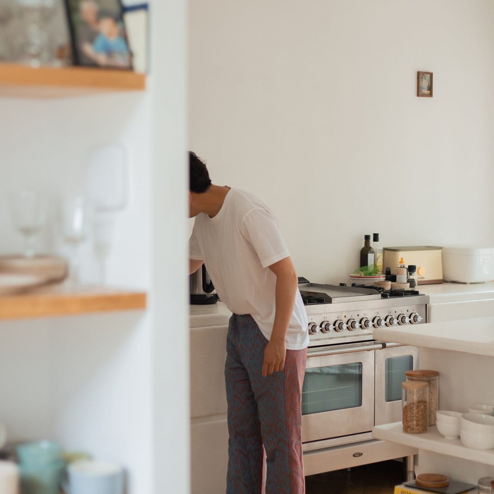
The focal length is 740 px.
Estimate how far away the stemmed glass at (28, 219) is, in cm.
132.5
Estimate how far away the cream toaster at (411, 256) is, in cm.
452.0
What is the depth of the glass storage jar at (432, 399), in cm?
277.1
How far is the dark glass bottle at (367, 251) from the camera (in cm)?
434.0
